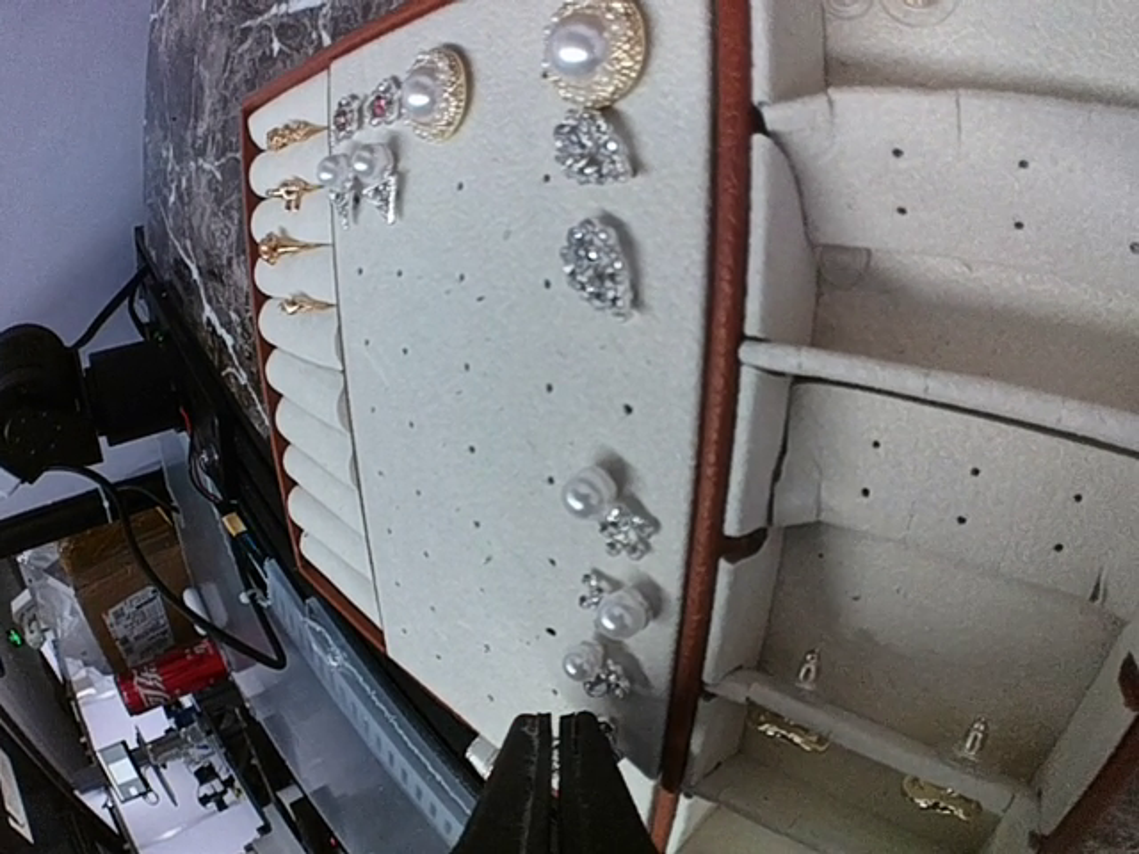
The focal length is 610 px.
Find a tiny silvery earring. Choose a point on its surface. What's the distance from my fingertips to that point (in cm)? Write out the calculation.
Where the fingertips would meet: pixel (555, 737), depth ~ 9.4 cm
Tiny silvery earring: pixel (591, 490), depth ~ 7.7 cm
Ahead = object depth - fingertip depth = 7.7 - 9.4 = -1.7 cm
Right of the fingertips ~ 0.5 cm
Down from the fingertips ~ -4.4 cm
Total distance = sqrt(ahead**2 + right**2 + down**2) = sqrt((-1.7)**2 + 0.5**2 + (-4.4)**2) = 4.7 cm
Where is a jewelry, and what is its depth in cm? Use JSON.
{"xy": [595, 265], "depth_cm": 6.9}
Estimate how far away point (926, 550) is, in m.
0.066
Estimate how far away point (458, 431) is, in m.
0.102
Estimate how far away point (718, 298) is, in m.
0.062
